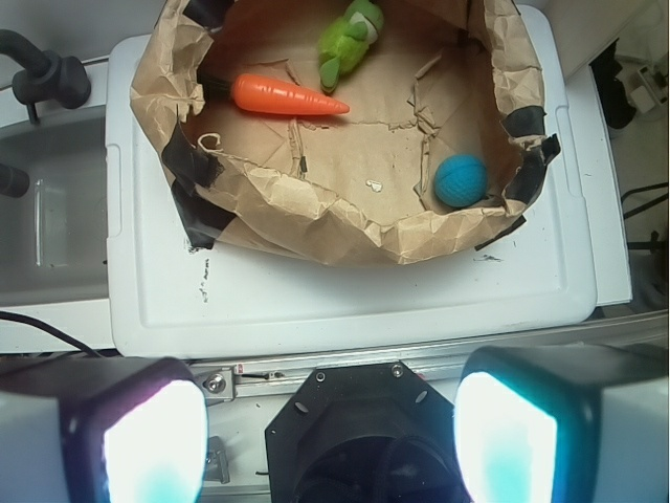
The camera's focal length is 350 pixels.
Input: What distance separates the point at column 431, row 371 from the camera? (Unit: m) Reply in plain English.
Output: Around 0.315m.
Input: What is the distance between the camera and the point at column 348, row 278? (Unit: m) Reply in plain English.
Output: I'd estimate 0.322m.
Input: Depth of the point at column 370, row 103 from the viewer? (Unit: m) Reply in plain English.
Output: Close to 0.320m.
Input: Estimate the camera's range to the point at column 448, row 115. (Unit: m) Reply in plain English.
Output: It's roughly 0.317m from the lens.
Input: Work out how far the point at column 304, row 132 is from the camera's viewpoint. (Unit: m) Reply in plain English.
Output: 0.319m, roughly.
